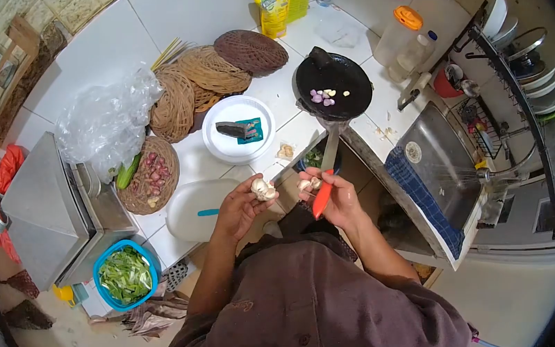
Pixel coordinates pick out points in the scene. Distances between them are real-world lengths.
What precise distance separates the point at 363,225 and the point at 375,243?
0.150ft

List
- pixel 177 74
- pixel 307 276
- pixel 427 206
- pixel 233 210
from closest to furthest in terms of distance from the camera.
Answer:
pixel 307 276, pixel 233 210, pixel 177 74, pixel 427 206

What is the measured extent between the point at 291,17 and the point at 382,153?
1.925 feet

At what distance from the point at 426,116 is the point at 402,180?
1.249 ft

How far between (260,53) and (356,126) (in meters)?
0.374

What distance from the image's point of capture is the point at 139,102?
1.447 ft

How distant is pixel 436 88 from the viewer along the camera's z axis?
60.2cm

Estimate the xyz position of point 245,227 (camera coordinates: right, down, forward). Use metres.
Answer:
(-0.064, 0.112, 0.427)

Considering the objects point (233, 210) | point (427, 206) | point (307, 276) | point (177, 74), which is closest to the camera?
point (307, 276)

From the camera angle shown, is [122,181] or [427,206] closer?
[122,181]

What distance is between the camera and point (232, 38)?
55.2 cm

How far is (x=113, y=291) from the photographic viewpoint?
433mm

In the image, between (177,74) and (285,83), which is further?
(285,83)

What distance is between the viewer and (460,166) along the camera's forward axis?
72.3 centimetres

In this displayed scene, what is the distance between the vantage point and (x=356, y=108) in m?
0.607

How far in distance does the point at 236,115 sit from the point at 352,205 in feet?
1.357

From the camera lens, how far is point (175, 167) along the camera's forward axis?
0.561 metres

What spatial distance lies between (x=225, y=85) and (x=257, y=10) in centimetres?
35.3

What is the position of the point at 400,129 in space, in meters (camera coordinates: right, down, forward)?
(0.432, -0.144, 0.644)

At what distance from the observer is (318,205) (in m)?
0.414

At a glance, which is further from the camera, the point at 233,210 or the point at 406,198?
the point at 406,198

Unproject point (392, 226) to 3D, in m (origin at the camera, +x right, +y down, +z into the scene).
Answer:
(0.680, 0.319, 1.103)

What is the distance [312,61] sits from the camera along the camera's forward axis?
60.3 centimetres
